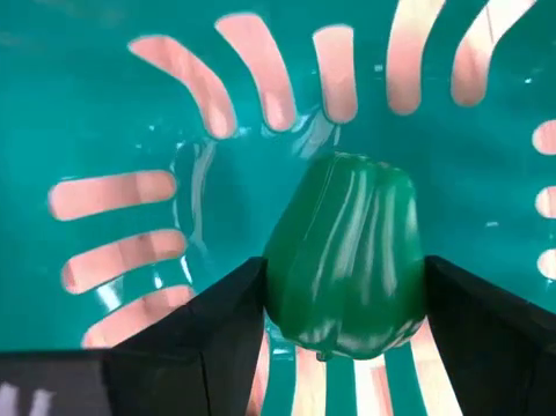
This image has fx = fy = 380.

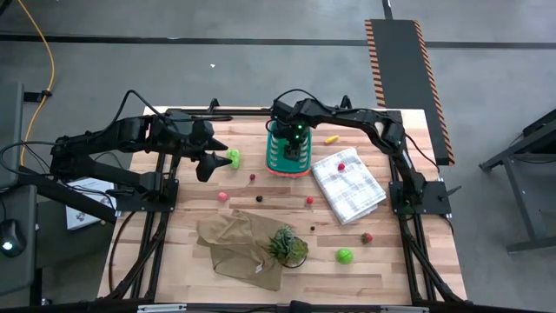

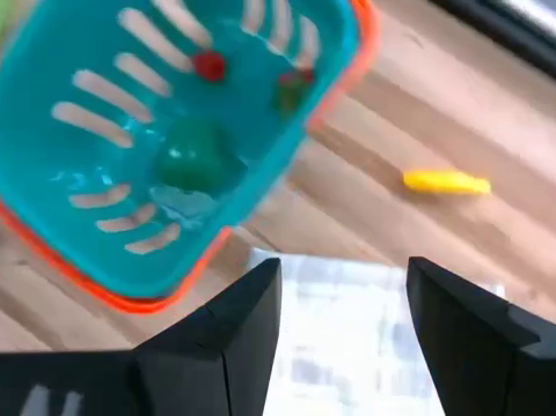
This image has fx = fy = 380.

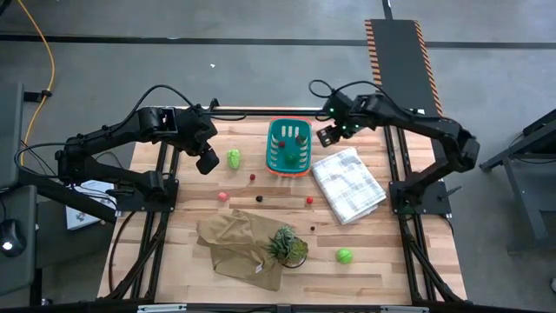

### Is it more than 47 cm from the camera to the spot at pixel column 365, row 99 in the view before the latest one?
No.

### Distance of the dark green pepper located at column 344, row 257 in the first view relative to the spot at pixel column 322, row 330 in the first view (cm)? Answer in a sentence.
A string stretched from the spot at pixel column 322, row 330 in the first view to the dark green pepper located at column 344, row 257 in the first view would measure 1.8 cm.

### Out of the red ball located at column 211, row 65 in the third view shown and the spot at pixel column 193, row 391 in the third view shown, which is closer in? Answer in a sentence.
Out of the red ball located at column 211, row 65 in the third view shown and the spot at pixel column 193, row 391 in the third view shown, closest to the camera is the spot at pixel column 193, row 391 in the third view shown.

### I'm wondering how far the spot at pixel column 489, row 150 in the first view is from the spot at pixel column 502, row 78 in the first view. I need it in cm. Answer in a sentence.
distance from the spot at pixel column 502, row 78 in the first view to the spot at pixel column 489, row 150 in the first view is roughly 2.9 cm

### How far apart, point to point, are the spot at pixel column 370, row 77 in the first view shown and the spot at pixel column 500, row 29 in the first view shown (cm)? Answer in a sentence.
The direct distance between the spot at pixel column 370, row 77 in the first view shown and the spot at pixel column 500, row 29 in the first view shown works out to 5.2 cm.

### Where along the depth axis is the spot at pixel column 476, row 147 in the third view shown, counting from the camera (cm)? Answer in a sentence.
Looking through the camera, the spot at pixel column 476, row 147 in the third view shown is about 27.9 cm away.

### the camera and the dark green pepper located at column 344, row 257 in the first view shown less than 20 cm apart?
Yes.

